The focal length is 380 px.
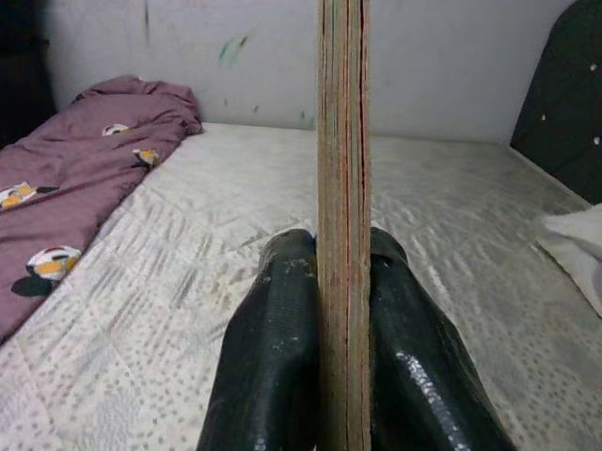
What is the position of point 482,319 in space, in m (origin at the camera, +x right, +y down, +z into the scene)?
(0.306, 0.163, 0.656)

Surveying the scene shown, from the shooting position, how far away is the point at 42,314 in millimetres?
606

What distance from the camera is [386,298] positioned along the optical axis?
0.064 meters

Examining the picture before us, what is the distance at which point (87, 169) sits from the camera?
3.224 ft

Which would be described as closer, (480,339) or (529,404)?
(529,404)

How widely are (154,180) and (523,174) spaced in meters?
1.157

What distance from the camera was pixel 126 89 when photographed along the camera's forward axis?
1.379 m

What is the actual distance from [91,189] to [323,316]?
3.275 feet

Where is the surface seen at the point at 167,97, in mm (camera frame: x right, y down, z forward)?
(-490, -463, 1374)

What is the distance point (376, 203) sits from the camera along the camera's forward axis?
3.286 ft

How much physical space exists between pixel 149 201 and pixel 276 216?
31.5 centimetres

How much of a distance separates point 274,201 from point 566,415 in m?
0.702

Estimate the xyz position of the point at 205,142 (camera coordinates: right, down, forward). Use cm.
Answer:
(-33.6, -28.4, 130.4)

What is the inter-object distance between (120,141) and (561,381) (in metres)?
1.204

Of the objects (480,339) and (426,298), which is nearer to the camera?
(426,298)

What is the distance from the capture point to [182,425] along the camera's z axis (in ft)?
1.525

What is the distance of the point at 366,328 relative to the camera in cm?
6.2

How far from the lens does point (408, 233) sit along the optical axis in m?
0.882

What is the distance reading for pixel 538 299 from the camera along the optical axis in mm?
719

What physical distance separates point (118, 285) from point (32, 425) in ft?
0.834

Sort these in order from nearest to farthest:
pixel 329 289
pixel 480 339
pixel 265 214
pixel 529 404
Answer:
pixel 329 289
pixel 529 404
pixel 480 339
pixel 265 214

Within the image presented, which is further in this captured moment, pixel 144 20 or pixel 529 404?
pixel 144 20

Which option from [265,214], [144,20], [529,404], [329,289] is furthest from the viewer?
[144,20]
